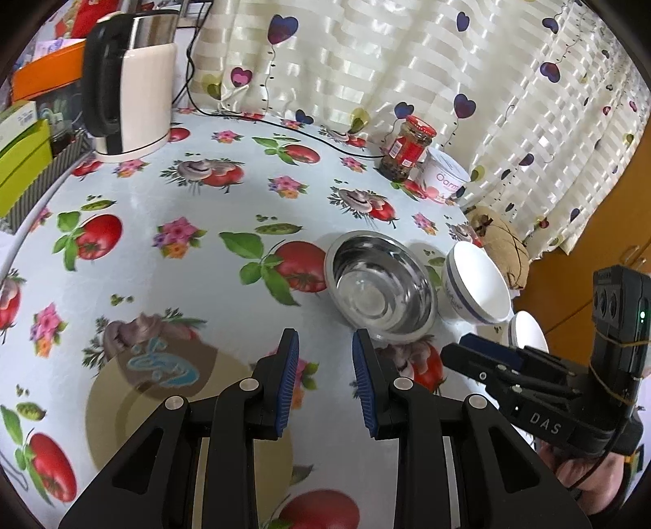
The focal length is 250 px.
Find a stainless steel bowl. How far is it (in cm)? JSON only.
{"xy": [378, 283], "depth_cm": 28.7}
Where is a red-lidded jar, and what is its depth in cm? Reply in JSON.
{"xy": [414, 138], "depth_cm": 38.8}
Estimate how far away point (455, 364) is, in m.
0.150
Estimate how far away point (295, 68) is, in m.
0.355
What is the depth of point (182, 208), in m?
0.254
